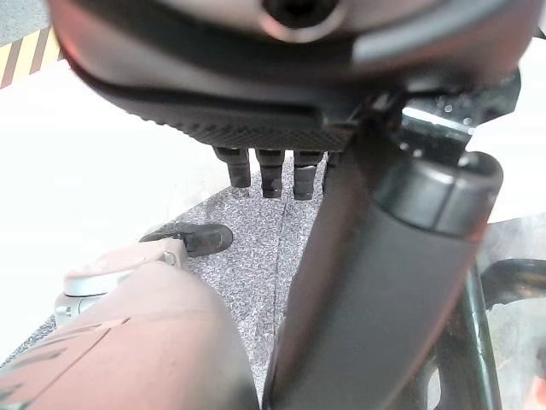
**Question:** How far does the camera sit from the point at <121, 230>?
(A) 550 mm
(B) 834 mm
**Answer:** A

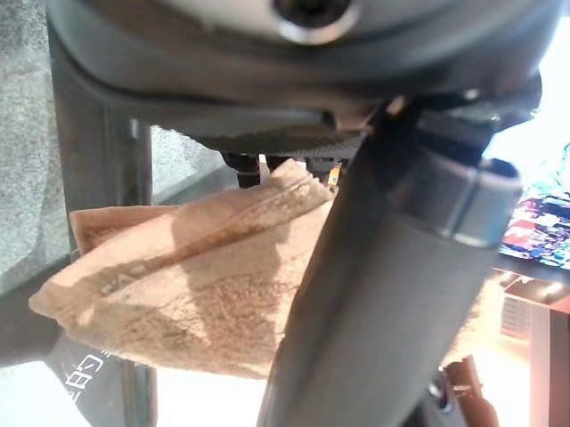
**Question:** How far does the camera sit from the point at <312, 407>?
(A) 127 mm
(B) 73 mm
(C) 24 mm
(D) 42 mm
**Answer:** B

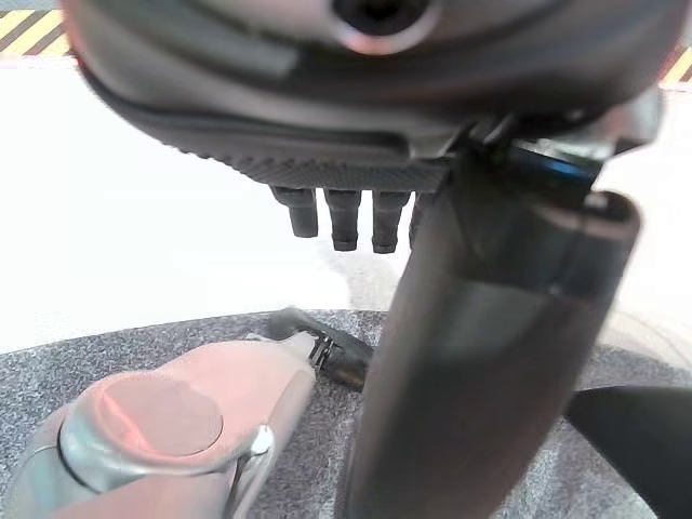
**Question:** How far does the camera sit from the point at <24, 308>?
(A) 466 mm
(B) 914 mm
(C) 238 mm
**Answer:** A

